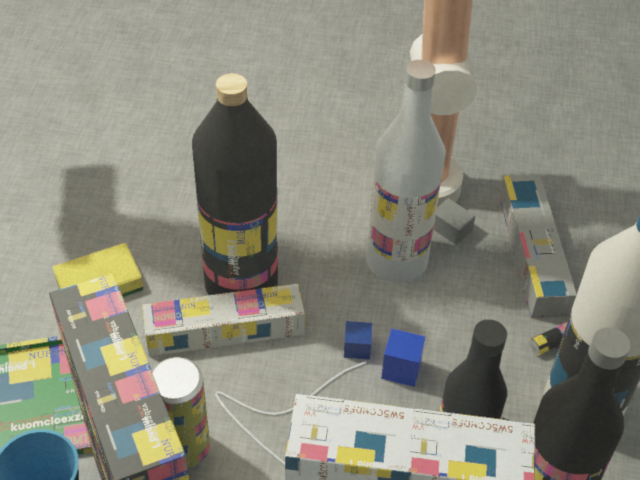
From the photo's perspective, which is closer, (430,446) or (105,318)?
(430,446)

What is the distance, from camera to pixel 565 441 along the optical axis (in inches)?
36.41

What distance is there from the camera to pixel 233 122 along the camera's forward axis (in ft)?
3.45

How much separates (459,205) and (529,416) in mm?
292

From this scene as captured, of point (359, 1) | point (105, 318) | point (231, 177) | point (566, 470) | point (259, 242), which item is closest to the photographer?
point (105, 318)

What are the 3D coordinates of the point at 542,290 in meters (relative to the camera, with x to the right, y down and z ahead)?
(0.257, 0.058, 1.226)

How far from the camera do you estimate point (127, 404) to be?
823mm

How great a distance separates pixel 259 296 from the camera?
120.9 cm

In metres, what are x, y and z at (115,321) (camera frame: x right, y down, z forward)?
(-0.168, 0.067, 0.875)

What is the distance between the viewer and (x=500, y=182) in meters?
1.39

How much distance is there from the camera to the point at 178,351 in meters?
1.20

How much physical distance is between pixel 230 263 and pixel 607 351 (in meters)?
0.47

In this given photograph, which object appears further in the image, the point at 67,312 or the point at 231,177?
the point at 231,177

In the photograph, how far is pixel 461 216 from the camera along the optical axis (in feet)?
4.31

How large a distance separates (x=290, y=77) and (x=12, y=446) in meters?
0.70

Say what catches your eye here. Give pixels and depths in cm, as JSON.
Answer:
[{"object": "bottle", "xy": [236, 192], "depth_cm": 109.4}, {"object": "block", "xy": [403, 357], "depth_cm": 115.2}]

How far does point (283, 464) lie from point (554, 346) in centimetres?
34.0

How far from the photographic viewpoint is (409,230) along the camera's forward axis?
1209 mm
